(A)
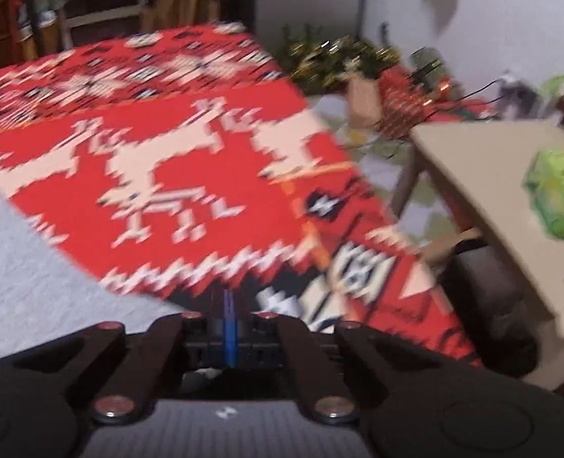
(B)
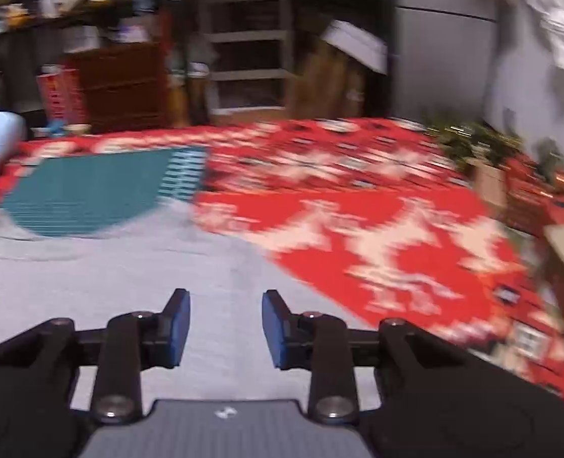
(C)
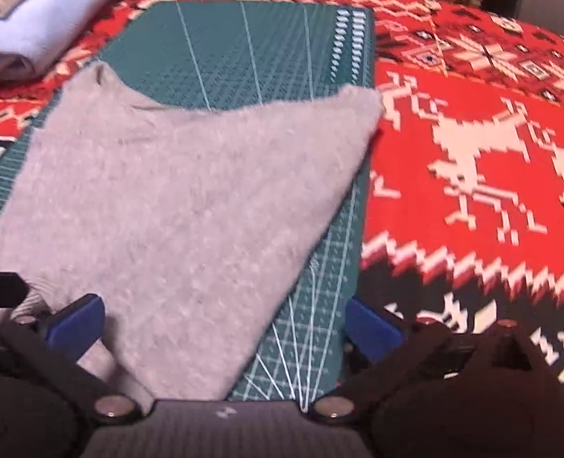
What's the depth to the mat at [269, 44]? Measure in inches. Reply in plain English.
Its depth is about 13.6 inches.

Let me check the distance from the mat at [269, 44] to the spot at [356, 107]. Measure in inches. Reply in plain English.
It comes to 6.2 inches.

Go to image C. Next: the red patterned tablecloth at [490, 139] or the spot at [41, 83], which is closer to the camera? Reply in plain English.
The red patterned tablecloth at [490, 139] is closer to the camera.

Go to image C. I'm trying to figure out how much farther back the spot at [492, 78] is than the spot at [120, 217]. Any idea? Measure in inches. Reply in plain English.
4.6 inches behind.

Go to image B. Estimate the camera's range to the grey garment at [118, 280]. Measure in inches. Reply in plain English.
The grey garment at [118, 280] sits about 12.0 inches away.

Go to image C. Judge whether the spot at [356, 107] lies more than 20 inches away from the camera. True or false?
False

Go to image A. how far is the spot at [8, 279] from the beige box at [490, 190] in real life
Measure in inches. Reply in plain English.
approx 17.8 inches

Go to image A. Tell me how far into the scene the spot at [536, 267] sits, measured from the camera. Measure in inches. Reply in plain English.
It's 12.2 inches away.

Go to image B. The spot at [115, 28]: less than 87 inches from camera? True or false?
True

